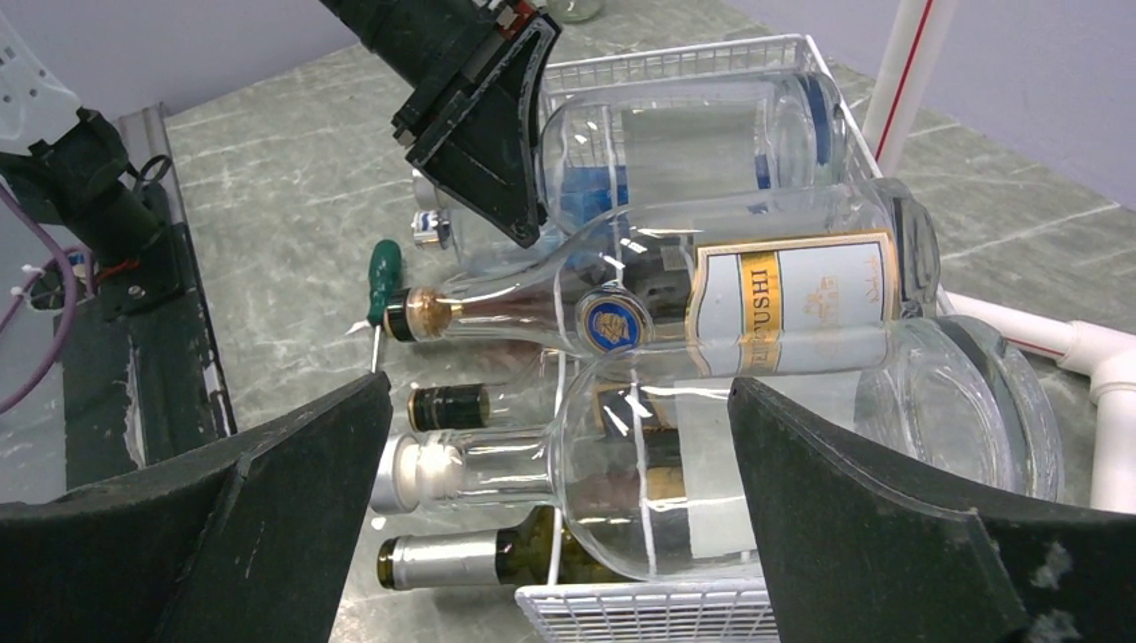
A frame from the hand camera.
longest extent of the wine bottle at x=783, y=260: 0.257 m.
